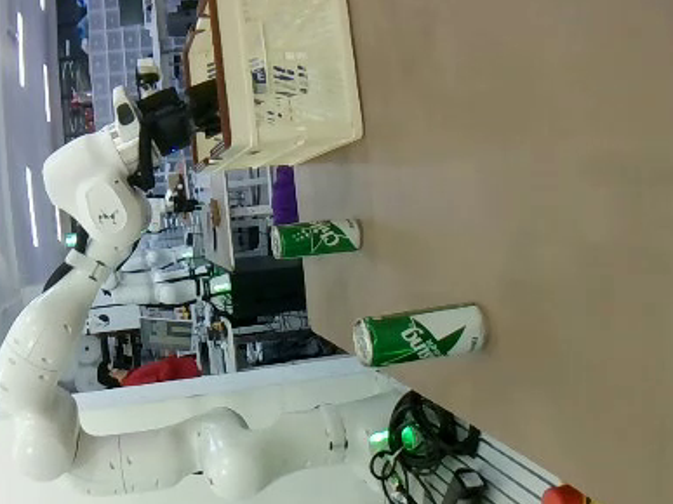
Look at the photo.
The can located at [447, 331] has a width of 2 inches.
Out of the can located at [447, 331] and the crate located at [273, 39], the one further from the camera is the crate.
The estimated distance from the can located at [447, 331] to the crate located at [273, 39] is 19 inches.
